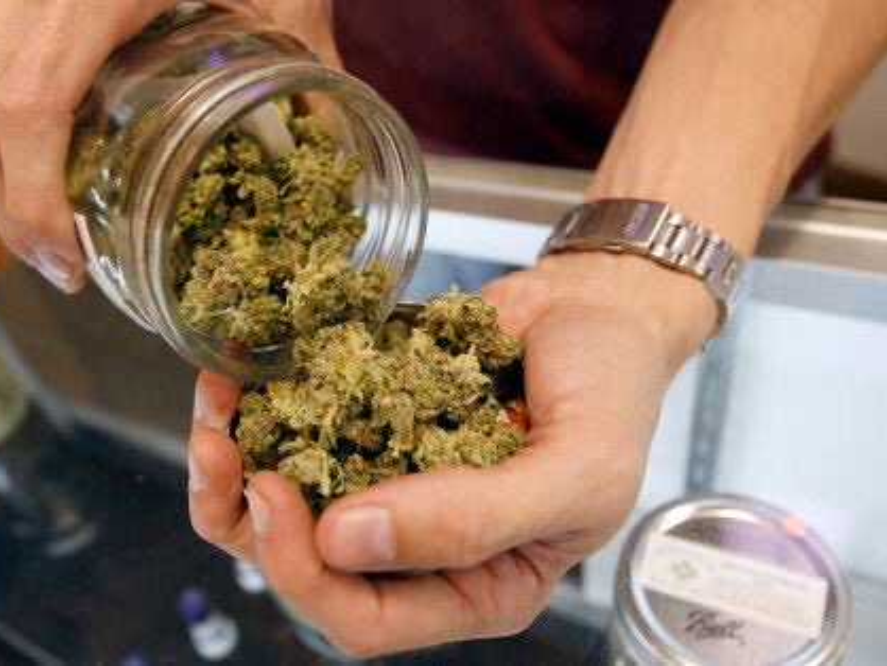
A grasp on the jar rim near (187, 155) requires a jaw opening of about 8.6 cm.
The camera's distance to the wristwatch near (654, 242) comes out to 37.3 cm.
